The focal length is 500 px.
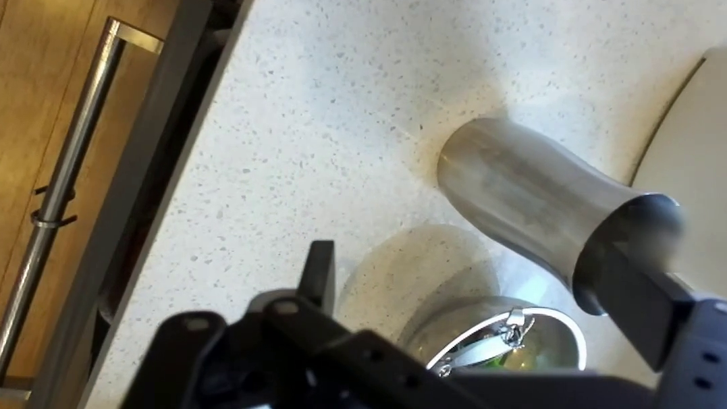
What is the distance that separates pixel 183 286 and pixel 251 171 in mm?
100

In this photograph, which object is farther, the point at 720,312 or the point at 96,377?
the point at 96,377

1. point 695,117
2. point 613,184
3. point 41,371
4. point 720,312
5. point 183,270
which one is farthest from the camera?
point 695,117

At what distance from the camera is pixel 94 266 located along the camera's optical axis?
1.241ft

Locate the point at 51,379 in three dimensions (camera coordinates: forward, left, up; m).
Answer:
(0.404, 0.251, -0.141)

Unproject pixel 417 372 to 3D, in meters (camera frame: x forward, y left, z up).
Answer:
(0.086, -0.009, -0.029)

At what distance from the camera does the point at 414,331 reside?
0.475 m

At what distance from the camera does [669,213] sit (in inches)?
11.50

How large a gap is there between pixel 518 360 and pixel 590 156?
209 mm

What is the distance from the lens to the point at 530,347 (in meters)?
0.484

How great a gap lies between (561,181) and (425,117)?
0.119m

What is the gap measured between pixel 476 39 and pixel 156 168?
25.2cm

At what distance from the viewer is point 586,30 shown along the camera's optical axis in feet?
1.301

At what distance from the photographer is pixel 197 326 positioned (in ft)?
0.344

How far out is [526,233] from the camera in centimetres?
30.8

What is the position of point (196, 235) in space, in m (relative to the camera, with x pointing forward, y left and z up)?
(0.350, 0.117, -0.022)

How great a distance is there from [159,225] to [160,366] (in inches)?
10.49

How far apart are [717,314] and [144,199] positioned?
355 millimetres

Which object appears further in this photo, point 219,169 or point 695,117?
point 695,117

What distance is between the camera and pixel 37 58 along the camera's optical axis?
3.132ft

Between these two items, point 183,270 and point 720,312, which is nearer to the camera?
point 720,312

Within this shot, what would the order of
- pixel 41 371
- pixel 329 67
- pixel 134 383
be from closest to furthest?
pixel 134 383
pixel 329 67
pixel 41 371

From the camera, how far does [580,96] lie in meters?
0.422
